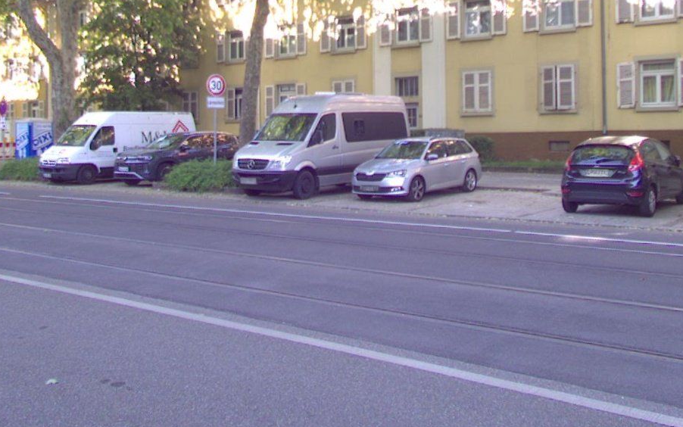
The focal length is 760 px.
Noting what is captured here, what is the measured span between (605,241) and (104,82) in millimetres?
31425

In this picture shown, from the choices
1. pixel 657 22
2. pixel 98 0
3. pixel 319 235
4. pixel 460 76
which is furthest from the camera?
pixel 98 0

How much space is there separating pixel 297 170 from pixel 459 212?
13.9 feet

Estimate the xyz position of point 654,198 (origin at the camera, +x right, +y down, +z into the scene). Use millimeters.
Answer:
(5826, -292, 14269)

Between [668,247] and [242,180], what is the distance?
11.0m

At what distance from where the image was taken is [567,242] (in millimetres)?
10204

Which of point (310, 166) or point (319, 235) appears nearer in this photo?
point (319, 235)

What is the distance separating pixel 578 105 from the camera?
27.6 meters

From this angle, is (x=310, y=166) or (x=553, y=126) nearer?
(x=310, y=166)

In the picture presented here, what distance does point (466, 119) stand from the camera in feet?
99.5

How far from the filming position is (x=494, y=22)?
29209mm

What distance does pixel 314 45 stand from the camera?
34784 mm

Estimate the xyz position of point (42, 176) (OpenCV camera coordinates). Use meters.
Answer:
(-9.64, -1.19, 24.19)

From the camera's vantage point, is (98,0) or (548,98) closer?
(548,98)

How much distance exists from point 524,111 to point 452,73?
3455 millimetres

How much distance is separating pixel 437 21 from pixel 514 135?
565cm

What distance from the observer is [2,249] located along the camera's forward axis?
9.96 metres

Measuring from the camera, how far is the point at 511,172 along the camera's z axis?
25.3 metres

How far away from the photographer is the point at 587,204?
49.2 feet

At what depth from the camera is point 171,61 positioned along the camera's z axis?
3740 cm

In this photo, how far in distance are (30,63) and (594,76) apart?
1470 inches

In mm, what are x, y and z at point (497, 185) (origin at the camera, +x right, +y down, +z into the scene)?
(4306, -766, 21064)

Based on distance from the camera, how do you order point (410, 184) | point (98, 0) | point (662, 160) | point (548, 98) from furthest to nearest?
point (98, 0), point (548, 98), point (410, 184), point (662, 160)
